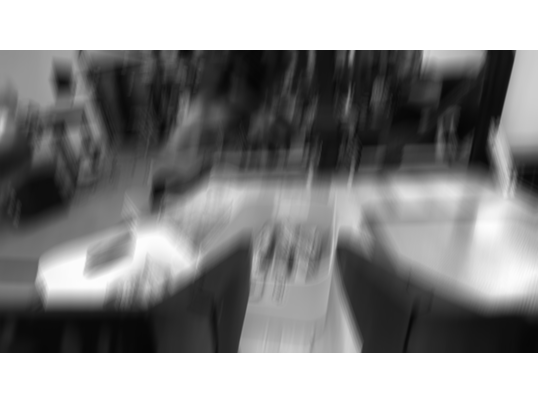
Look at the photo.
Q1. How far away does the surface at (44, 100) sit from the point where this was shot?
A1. 11.7 feet

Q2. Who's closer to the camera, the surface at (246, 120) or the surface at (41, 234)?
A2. the surface at (246, 120)

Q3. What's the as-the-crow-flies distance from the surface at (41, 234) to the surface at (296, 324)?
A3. 10.1 feet

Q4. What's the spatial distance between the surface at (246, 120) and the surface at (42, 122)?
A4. 13.3 feet

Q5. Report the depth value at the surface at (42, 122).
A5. 10.5 feet

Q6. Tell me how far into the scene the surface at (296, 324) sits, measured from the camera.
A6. 0.9 feet

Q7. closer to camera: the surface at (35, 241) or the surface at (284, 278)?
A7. the surface at (284, 278)

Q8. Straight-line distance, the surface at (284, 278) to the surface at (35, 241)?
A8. 9.7 feet

